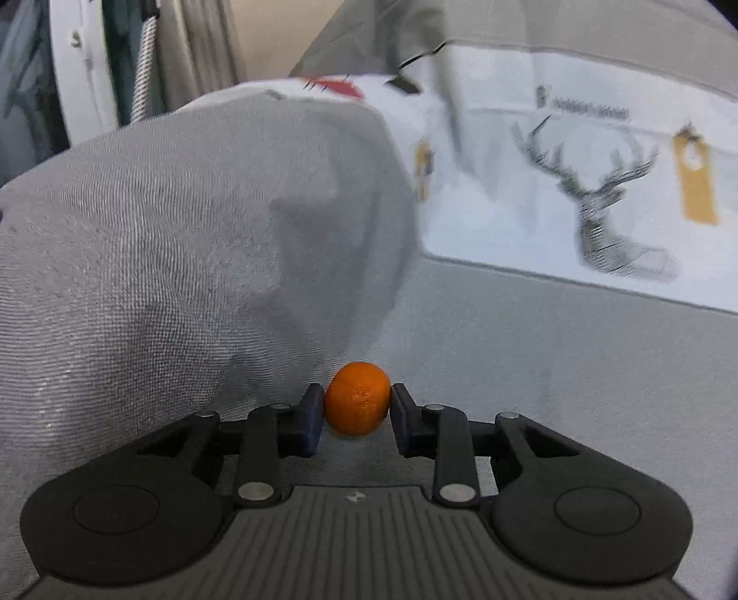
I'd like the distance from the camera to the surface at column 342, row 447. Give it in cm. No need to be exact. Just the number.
18
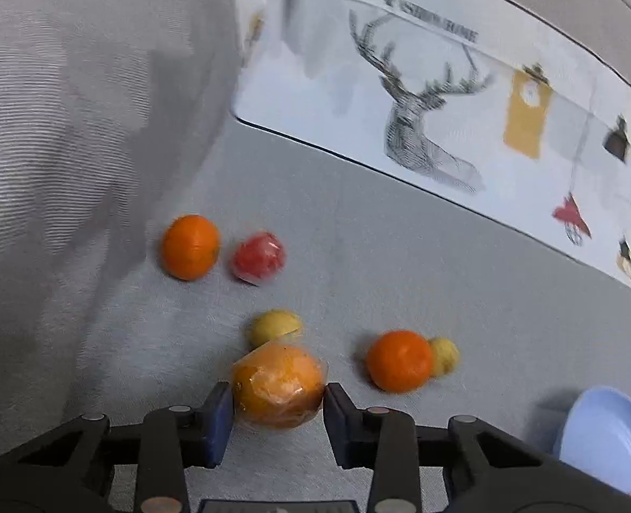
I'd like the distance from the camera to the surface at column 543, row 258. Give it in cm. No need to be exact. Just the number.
38
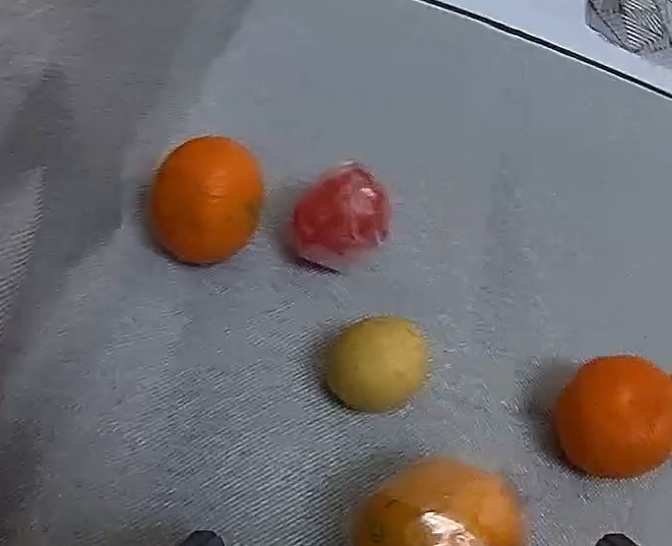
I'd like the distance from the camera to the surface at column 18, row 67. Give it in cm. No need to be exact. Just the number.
13
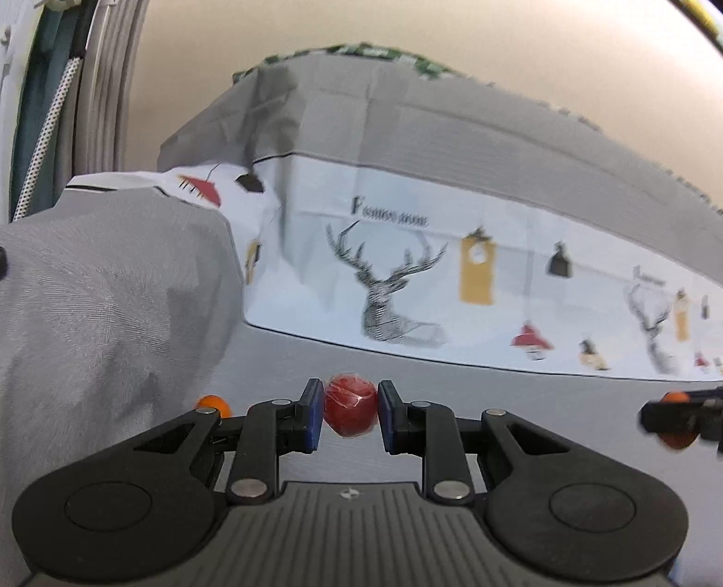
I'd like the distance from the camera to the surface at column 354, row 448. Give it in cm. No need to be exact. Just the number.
29
